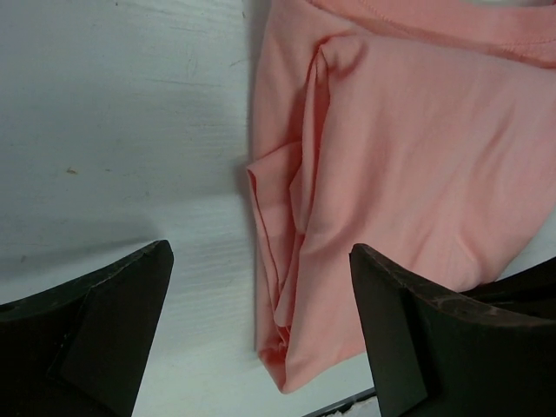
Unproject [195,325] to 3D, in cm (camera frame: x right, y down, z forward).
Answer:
(-4.5, 6.7, 20.0)

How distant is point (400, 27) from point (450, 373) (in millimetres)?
149

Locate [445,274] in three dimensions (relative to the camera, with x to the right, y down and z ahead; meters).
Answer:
(0.125, 0.045, 0.243)

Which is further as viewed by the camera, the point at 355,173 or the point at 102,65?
the point at 355,173

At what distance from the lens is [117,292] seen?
0.101 m

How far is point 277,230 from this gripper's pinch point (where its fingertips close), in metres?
0.029

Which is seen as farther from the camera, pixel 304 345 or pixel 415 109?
pixel 304 345

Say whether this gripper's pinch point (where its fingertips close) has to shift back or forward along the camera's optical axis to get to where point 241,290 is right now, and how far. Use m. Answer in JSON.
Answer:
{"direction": "forward", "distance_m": 0.053}

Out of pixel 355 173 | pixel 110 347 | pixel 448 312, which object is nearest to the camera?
pixel 448 312

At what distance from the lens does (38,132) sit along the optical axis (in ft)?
0.384

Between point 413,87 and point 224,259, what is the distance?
4.95 inches

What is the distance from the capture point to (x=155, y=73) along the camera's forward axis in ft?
0.405

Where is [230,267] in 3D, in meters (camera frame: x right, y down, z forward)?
(-0.023, 0.031, 0.189)

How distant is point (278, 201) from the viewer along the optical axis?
170mm

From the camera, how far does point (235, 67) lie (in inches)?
5.31

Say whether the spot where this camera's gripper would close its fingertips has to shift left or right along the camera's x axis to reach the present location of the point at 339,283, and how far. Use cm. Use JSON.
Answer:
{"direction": "right", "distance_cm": 4.1}

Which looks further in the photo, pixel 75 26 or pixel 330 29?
pixel 330 29

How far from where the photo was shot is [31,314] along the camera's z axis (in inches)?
2.76

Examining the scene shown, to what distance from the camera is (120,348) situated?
0.102 meters

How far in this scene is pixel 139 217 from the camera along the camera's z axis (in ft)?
0.493

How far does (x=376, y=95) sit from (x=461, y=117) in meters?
0.059

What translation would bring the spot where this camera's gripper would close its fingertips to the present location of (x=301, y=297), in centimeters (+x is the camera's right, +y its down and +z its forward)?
(2.2, 2.9, 3.4)

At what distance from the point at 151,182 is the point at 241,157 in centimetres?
4.1

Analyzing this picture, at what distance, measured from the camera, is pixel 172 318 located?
0.190 metres

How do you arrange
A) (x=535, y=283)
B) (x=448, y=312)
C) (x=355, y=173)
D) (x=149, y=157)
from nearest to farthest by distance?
(x=448, y=312) < (x=149, y=157) < (x=355, y=173) < (x=535, y=283)

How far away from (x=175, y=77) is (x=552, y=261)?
297 millimetres

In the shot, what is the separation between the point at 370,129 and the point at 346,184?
0.027 meters
